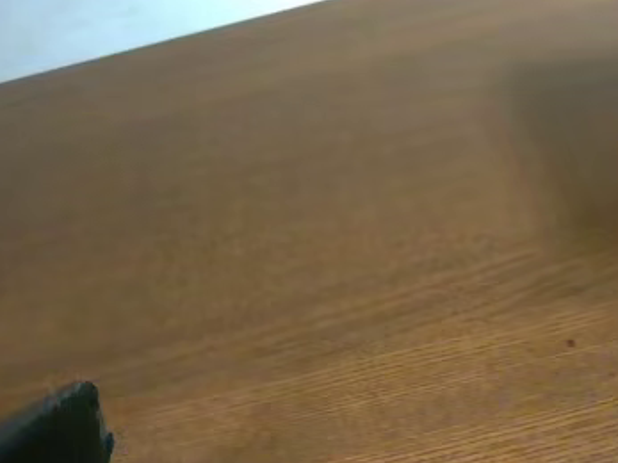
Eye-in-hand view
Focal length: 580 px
(1) Please tell me the depth of pixel <234, 182> as seen from the camera.
A: 0.402 meters B: 3.895 meters C: 1.827 meters D: 0.857 meters
Solution: A
(2) When you look at this picture and think about how far things are from the camera, which would you say is nearer, pixel <385, 408> or pixel <250, 173>?
A: pixel <385, 408> B: pixel <250, 173>
Solution: A
(3) What distance separates pixel <606, 72> from the camera?
A: 0.378 meters B: 0.602 meters
Solution: A
(4) Give the depth of pixel <588, 63> relative to the camera.
A: 0.105 meters B: 0.202 meters C: 0.390 meters D: 0.754 meters
Solution: C
(5) Estimate depth: pixel <280, 120>.
A: 0.442 meters B: 0.103 meters C: 0.213 meters
Solution: A
(6) What's the depth of pixel <601, 0> in this frame?
A: 0.973 meters B: 0.447 meters C: 2.118 meters
Solution: B
